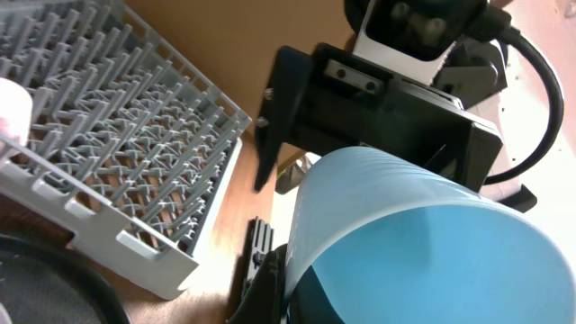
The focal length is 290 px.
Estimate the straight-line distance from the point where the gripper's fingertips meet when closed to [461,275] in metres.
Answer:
0.08

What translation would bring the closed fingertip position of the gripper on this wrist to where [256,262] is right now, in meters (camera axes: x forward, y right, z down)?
(0.486, -0.062, 0.165)

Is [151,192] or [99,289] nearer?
[99,289]

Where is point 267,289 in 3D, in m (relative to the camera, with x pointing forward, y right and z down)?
(0.068, -0.005, 0.030)

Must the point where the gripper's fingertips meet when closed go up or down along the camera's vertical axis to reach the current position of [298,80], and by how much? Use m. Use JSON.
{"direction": "up", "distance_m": 0.077}

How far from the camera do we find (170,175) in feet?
1.90

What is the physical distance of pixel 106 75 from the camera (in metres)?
0.56

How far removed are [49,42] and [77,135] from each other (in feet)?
0.75

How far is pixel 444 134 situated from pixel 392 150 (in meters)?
0.03

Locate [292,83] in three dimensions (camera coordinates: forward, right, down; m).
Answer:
(0.155, 0.002, -0.042)

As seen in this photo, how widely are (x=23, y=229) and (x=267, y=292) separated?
0.43 metres

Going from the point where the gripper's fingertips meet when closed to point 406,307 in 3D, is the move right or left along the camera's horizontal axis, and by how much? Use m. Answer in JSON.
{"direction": "right", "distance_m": 0.052}

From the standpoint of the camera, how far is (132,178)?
1.668ft

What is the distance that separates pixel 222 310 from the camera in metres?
0.50

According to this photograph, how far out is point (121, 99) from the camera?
59.8 centimetres

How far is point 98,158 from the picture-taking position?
18.36 inches

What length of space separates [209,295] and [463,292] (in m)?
0.47

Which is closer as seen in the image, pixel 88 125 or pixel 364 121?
pixel 364 121

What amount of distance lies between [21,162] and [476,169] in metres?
0.46

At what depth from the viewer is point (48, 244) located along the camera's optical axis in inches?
14.11

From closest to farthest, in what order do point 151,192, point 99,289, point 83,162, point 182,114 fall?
1. point 99,289
2. point 83,162
3. point 151,192
4. point 182,114

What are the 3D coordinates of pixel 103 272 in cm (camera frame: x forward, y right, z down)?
(40.0, -25.5, 15.1)

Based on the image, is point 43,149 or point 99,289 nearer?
point 99,289

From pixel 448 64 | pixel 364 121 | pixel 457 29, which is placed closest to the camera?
pixel 457 29

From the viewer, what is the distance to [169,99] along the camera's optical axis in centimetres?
70.2

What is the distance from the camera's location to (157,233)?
380mm

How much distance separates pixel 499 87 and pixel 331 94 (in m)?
0.17
